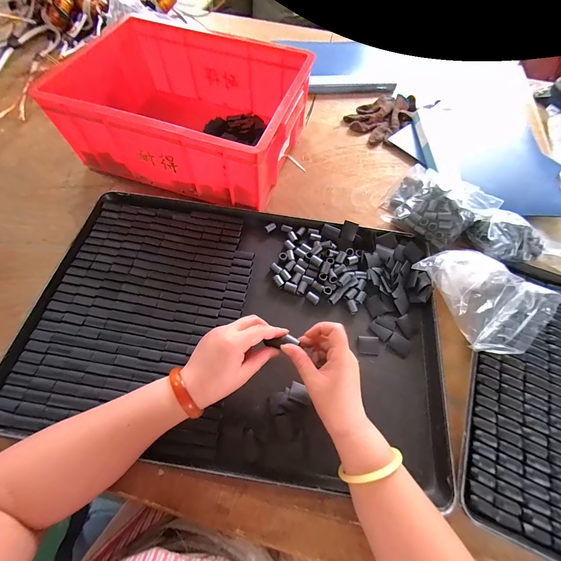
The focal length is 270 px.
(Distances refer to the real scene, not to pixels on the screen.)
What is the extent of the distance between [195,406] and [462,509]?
329 millimetres

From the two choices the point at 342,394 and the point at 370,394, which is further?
the point at 370,394

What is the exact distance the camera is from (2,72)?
665mm

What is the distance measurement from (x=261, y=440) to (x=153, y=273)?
0.294 meters

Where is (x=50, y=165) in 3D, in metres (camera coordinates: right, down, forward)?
(-0.459, -0.230, 0.548)

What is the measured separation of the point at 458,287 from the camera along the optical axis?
0.418 meters

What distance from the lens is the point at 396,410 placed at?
382 millimetres

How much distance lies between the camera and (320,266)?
451 millimetres

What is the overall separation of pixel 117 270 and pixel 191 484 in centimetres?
32.4

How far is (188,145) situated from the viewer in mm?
431

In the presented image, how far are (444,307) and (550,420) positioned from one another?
0.190 m

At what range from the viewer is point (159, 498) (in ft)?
1.119

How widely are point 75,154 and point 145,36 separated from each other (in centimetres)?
29.3

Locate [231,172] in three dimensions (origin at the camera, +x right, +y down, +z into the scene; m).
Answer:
(-0.080, -0.176, 0.447)

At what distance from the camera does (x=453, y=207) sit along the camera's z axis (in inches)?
18.12

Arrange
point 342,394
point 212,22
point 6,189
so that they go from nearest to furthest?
point 342,394 < point 6,189 < point 212,22

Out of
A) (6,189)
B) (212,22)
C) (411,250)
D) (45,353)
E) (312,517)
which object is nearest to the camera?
(312,517)

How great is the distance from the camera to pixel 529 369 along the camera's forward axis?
1.313 ft

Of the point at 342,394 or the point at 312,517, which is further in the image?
the point at 312,517

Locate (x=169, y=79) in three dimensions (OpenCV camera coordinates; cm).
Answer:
(-26.6, -48.0, 65.5)

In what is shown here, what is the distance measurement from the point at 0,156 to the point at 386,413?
85.3 cm

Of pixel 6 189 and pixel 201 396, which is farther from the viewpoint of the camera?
pixel 6 189

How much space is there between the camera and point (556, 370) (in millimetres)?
398
